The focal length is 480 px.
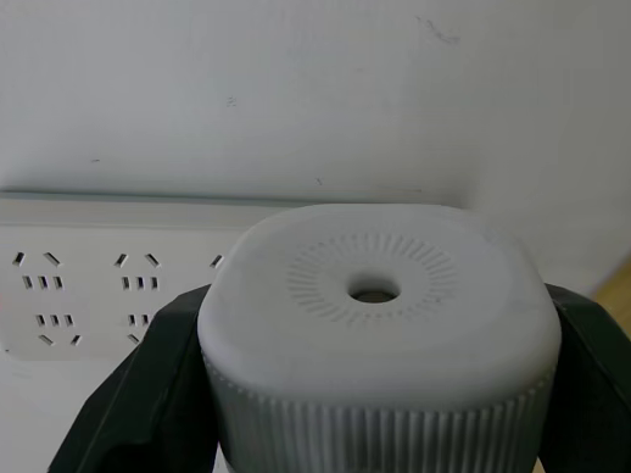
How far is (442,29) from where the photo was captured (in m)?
0.169

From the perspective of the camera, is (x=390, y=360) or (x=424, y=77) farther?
(x=424, y=77)

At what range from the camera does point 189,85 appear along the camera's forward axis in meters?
0.179

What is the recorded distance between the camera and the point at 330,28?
16.8 centimetres

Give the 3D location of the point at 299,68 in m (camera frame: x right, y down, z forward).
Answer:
(-0.006, -0.062, 0.178)

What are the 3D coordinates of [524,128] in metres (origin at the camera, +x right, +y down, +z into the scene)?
(0.087, -0.045, 0.196)

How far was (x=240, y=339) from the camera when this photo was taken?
0.067 m

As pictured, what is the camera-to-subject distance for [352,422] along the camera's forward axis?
0.061 m

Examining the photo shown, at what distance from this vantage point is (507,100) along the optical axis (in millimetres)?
188

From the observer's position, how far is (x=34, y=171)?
0.193 meters

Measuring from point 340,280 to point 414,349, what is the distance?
0.020 meters

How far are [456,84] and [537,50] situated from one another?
0.031m

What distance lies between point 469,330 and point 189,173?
160mm

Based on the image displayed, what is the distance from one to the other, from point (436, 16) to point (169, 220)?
0.416ft

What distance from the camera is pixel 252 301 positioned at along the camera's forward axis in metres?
0.073

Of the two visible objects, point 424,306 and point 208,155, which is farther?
point 208,155

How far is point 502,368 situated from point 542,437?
0.025 meters

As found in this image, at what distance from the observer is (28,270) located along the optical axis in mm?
192

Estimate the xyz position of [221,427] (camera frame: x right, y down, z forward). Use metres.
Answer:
(-0.015, 0.029, 0.073)

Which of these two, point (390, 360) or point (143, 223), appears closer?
point (390, 360)

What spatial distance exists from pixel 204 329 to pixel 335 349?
20mm
